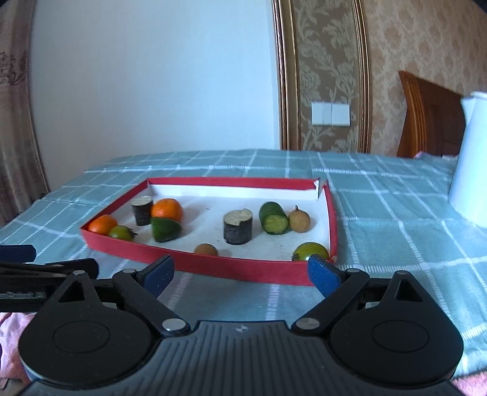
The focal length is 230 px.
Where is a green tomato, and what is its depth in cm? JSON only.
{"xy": [303, 252], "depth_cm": 20.2}
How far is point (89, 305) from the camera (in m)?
0.056
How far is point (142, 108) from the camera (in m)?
0.839
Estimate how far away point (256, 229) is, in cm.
29.1
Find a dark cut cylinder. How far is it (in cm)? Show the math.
Pixel: (237, 221)
Edge pixels: (238, 210), (238, 244)
Apparent size = 244 − 210 = 34 px
Physical size ≈ 4.1 cm
Distance = focal length × physical size / apparent size = 230 × 4.1 / 34 = 27.7 cm
